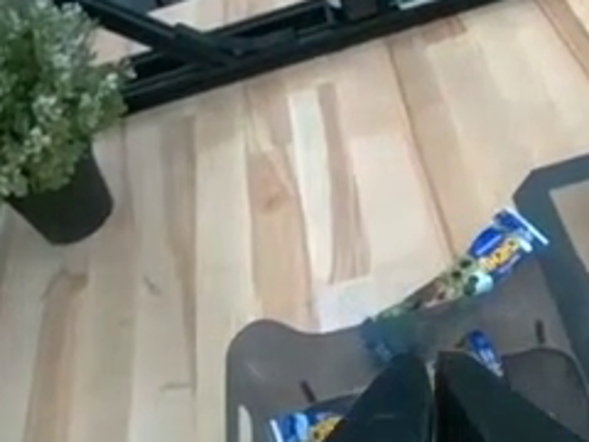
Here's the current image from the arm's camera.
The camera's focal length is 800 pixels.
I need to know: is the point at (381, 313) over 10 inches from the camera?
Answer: Yes
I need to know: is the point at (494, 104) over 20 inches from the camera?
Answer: Yes
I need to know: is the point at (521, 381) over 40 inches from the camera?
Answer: No
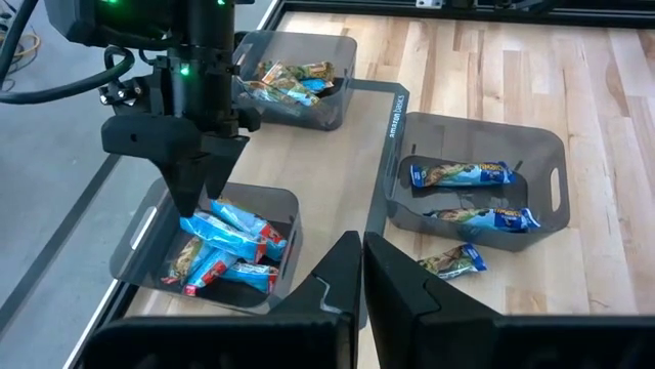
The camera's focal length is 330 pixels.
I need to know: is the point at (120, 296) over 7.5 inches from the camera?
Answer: Yes
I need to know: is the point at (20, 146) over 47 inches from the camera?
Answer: Yes
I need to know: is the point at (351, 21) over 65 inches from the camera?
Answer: No
